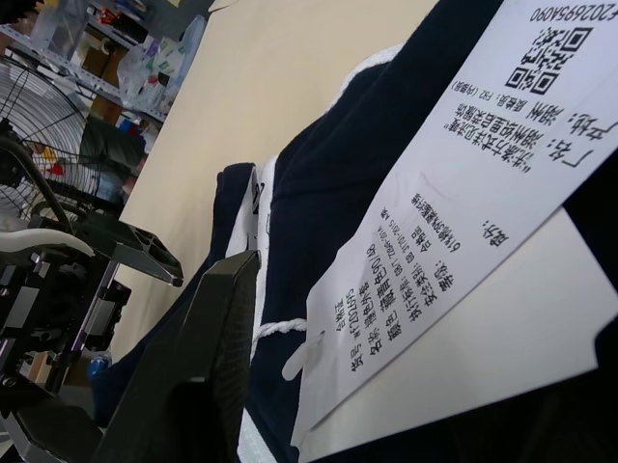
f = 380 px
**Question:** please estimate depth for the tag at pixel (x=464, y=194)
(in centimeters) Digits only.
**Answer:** 8.3

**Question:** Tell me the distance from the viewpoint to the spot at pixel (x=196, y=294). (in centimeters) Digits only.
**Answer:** 7.3

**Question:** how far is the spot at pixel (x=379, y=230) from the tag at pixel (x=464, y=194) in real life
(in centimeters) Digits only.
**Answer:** 3.0

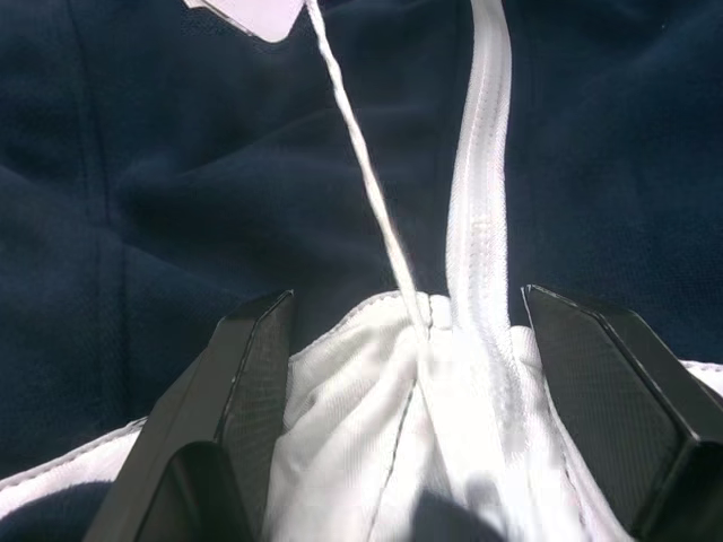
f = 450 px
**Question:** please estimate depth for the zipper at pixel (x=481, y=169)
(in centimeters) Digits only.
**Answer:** 11.7

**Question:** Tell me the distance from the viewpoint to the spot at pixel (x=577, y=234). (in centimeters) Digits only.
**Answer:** 11.0

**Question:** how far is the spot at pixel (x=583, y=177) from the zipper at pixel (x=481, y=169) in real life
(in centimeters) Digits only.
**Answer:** 2.7

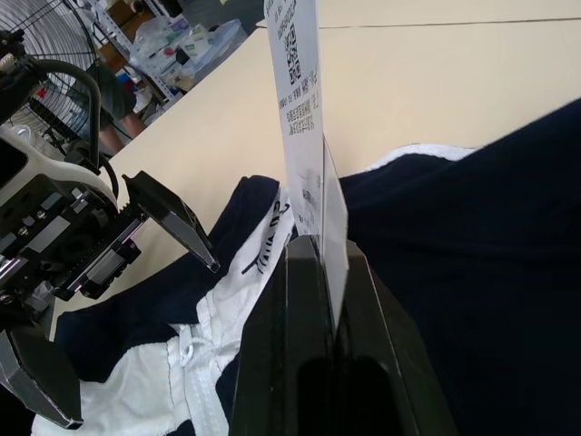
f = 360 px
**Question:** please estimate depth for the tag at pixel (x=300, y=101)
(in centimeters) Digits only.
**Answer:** 9.8

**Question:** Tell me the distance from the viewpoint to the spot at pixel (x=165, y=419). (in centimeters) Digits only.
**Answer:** 16.7

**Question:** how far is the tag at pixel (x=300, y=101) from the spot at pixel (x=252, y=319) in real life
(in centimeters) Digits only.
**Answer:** 6.0

